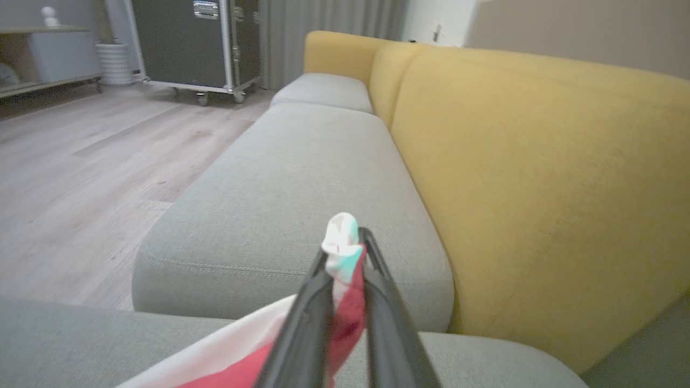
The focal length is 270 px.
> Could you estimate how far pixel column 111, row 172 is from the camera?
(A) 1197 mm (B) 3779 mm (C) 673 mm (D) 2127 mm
A
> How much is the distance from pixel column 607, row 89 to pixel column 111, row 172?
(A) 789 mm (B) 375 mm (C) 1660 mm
C
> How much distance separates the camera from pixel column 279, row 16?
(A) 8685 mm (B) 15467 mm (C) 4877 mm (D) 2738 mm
D
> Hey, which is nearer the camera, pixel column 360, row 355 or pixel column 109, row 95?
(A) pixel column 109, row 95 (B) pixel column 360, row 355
B
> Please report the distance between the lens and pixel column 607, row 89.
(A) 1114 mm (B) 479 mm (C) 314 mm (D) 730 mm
C
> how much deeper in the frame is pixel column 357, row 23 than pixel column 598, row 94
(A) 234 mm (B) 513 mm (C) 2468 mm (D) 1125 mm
C
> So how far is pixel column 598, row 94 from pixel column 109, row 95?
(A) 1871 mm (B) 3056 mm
B
